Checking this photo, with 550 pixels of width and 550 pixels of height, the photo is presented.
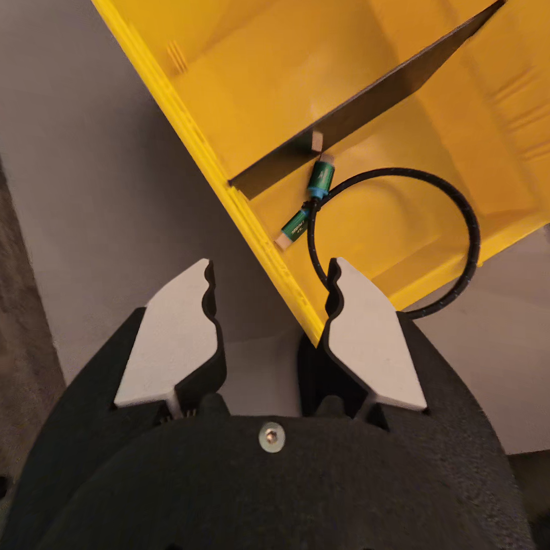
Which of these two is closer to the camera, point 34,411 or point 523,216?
point 523,216

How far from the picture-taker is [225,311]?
0.779ft

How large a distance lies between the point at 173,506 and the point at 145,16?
0.261 metres

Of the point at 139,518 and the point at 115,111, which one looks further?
the point at 115,111

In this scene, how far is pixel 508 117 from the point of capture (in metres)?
0.166

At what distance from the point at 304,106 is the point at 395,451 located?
25.3cm

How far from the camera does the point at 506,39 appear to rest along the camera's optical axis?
146 millimetres

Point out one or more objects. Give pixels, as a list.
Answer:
- yellow bin [208, 143]
- black divider [386, 89]
- black braided HDMI cable [446, 190]

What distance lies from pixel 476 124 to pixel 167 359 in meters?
0.269

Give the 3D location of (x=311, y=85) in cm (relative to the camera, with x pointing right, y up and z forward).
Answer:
(3.3, 17.3, 21.0)

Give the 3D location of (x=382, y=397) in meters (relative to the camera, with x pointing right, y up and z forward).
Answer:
(0.029, -0.032, 0.061)

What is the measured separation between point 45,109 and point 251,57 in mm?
195

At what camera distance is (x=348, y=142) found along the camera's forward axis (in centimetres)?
21.5

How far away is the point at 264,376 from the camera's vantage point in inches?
9.70

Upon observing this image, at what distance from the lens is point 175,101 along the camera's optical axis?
14.4 centimetres

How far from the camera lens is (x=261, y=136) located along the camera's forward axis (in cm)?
21.5

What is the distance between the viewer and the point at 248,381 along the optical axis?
0.811 feet

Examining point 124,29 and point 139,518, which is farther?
point 124,29
